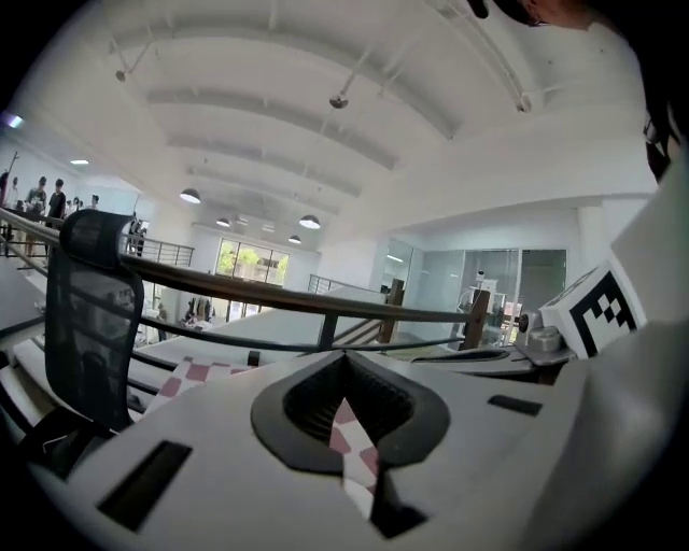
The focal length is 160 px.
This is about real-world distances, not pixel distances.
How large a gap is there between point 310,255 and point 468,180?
5384 millimetres

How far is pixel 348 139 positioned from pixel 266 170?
238.1 centimetres

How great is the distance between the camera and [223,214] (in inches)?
202.67

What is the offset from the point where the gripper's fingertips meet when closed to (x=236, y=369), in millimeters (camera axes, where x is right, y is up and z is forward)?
(-373, -273, 334)

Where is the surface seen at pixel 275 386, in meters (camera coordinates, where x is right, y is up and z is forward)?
(-0.030, -0.049, 0.059)

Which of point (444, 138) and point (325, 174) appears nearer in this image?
point (444, 138)

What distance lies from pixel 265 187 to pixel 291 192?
0.81 m

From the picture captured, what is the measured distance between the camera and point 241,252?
5.44m

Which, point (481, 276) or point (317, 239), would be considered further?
point (317, 239)

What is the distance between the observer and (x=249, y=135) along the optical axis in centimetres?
260.0

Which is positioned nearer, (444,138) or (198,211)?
(444,138)

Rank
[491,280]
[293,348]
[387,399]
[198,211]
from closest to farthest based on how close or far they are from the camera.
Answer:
1. [387,399]
2. [293,348]
3. [491,280]
4. [198,211]

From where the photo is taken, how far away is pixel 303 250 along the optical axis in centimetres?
608.2

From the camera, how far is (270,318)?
188.4cm

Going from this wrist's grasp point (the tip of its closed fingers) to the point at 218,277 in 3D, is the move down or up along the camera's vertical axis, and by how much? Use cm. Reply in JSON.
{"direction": "up", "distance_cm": 4.1}

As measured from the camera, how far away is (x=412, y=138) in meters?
2.26

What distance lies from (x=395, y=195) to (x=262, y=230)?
4.88m

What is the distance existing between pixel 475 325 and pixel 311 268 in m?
5.51

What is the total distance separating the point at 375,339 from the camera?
2.55 m

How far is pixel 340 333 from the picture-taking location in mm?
2197

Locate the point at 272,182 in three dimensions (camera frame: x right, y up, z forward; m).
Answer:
(-2.110, 2.715, 4.235)

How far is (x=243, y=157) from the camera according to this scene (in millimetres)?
3082

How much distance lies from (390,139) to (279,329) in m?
3.66

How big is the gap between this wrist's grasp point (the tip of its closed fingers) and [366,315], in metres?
0.66

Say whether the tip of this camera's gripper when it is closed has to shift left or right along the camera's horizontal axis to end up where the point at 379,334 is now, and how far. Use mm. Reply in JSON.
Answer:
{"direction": "right", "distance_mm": 589}

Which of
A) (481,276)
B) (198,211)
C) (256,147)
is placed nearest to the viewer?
(481,276)

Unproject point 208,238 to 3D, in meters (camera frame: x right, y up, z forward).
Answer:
(-5.357, 1.393, 5.256)
